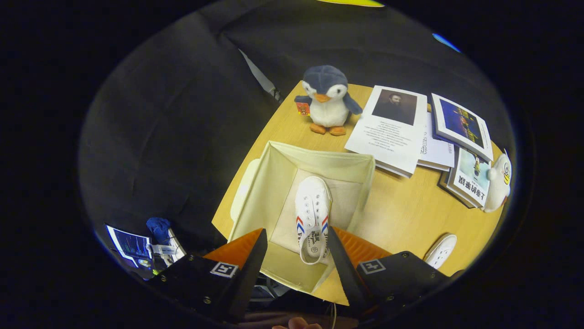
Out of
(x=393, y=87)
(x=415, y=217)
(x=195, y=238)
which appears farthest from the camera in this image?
(x=195, y=238)

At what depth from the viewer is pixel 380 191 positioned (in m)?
0.31

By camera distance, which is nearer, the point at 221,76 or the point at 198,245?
the point at 221,76

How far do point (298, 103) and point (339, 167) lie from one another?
0.805 feet

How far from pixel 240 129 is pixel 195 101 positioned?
0.35m

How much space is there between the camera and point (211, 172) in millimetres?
772

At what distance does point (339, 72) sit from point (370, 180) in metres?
0.24

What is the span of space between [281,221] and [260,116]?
30.67 inches

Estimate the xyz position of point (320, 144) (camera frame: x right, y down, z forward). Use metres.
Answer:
(0.065, -0.087, 0.426)

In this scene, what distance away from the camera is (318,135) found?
17.23 inches

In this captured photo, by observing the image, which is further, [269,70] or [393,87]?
[269,70]

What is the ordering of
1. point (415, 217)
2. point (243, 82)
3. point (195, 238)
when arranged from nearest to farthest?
1. point (415, 217)
2. point (243, 82)
3. point (195, 238)

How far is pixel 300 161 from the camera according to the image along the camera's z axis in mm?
312

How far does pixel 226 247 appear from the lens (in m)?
0.10

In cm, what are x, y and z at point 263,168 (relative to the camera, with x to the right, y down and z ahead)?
(-6.3, -0.4, 27.4)

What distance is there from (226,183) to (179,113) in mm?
586

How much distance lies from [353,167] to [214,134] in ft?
2.40

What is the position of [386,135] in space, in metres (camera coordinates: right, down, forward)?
(0.193, -0.088, 0.277)

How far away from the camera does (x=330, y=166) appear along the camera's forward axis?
0.28 m

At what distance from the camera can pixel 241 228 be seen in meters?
0.25

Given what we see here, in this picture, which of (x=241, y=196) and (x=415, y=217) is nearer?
(x=415, y=217)

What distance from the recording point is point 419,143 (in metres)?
0.23

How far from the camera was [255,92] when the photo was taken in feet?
2.49
